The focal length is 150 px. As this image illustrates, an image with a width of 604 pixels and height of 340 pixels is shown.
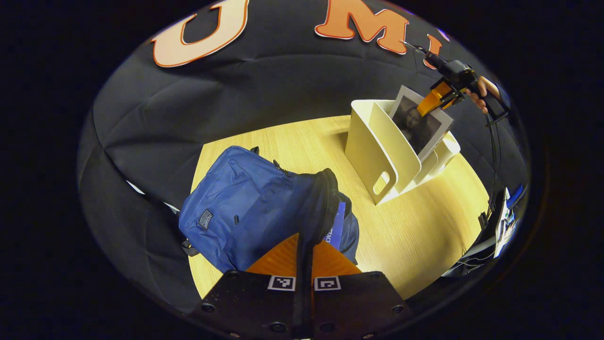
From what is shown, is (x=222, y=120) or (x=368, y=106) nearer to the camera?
(x=368, y=106)

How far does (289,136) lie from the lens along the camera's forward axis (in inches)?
21.78

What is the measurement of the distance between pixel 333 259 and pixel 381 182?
0.357 metres

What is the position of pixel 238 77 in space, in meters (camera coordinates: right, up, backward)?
(-0.177, 0.312, -0.316)

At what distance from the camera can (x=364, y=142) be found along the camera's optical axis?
0.343 metres

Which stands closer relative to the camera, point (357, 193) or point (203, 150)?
point (357, 193)

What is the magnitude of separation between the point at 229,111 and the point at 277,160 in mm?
259

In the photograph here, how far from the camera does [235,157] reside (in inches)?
13.79

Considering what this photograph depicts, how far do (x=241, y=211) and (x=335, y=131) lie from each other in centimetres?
46.6

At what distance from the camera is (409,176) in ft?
1.005

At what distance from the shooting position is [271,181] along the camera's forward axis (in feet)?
1.080

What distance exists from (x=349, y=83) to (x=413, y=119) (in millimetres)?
281

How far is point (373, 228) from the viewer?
1.035ft

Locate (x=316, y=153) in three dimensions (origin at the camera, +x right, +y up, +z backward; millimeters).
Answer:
(54, 79, -492)

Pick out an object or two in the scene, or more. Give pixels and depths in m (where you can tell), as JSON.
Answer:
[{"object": "wooden table", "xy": [415, 231], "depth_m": 0.291}, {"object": "dark picture cover", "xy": [417, 125], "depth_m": 0.263}, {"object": "blue schoolbag", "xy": [249, 203], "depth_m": 0.304}, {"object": "cream bookshelf", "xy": [372, 141], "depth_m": 0.303}, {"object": "blue book", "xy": [338, 225]}]

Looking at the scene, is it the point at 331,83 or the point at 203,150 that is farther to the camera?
the point at 203,150

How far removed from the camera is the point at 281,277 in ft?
0.214

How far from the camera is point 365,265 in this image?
0.859 ft
